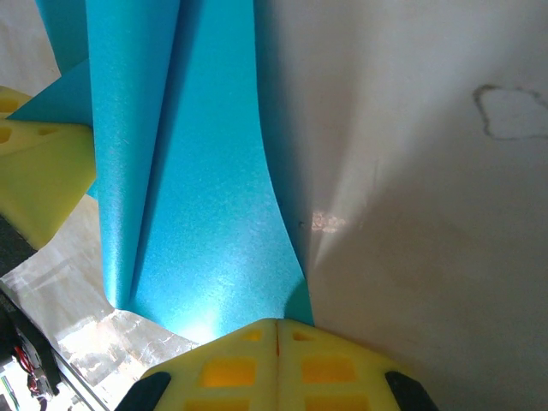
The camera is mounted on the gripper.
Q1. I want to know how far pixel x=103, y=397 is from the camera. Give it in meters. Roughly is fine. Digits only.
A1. 0.25

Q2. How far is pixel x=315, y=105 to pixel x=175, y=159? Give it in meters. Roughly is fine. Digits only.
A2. 0.05

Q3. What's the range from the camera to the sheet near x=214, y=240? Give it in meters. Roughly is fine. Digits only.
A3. 0.10

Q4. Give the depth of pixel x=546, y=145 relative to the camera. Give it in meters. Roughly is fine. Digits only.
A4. 0.05

